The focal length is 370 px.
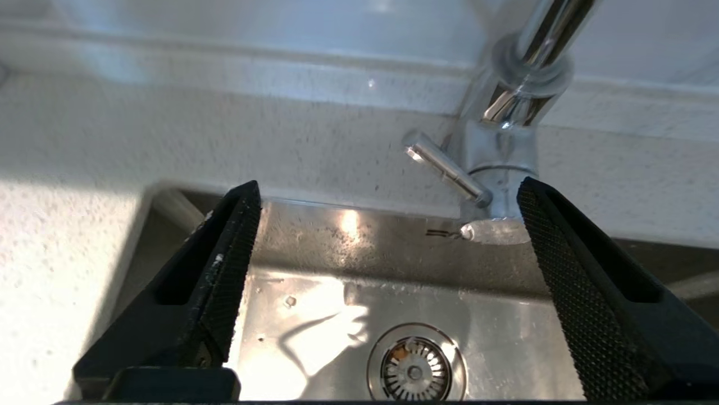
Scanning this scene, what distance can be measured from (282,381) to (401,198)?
28.1 centimetres

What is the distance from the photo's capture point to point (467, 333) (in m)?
0.46

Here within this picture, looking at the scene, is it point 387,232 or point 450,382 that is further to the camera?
point 450,382

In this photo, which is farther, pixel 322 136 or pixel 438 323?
pixel 438 323

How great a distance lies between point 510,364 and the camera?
45.2 cm

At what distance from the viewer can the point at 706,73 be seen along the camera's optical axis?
278 mm

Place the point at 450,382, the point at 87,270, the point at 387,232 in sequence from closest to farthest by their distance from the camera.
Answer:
the point at 87,270 → the point at 387,232 → the point at 450,382

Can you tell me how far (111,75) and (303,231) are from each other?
8.49 inches

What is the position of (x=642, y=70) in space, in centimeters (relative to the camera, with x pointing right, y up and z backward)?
(22.7, 11.0, -28.4)

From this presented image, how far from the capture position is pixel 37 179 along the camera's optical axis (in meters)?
0.30

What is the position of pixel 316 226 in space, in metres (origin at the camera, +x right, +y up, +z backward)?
(-0.039, -0.017, -0.343)

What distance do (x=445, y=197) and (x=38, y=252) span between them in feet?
1.06

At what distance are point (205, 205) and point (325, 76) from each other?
0.510ft

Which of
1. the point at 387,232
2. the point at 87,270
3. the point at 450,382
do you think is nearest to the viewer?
the point at 87,270

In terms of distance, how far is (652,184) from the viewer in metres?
0.32

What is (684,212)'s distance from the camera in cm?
31.4

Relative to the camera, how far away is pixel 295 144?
0.32 meters

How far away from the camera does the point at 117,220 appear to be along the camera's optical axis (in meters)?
0.29

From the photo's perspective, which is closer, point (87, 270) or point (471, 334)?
point (87, 270)

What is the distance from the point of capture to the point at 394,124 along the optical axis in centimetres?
32.9

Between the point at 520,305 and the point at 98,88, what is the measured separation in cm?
52.9

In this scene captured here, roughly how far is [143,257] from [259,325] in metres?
0.20

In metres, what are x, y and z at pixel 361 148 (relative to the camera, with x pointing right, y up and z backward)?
(0.003, 0.054, -0.322)
